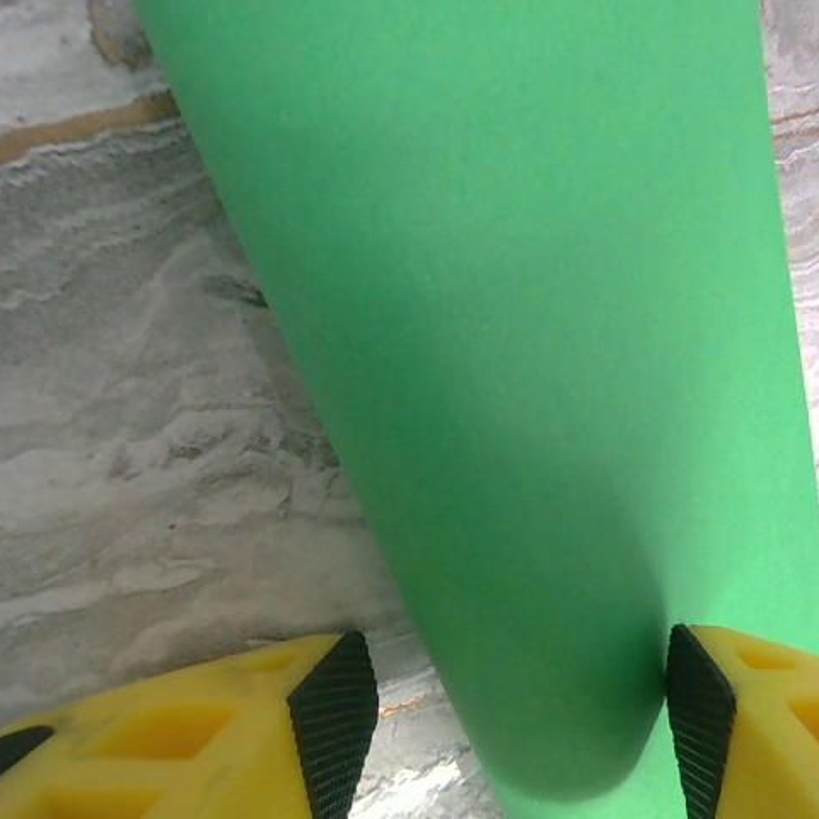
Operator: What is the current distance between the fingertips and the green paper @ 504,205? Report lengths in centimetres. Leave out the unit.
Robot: 6.1
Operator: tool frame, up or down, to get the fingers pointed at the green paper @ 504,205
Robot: up
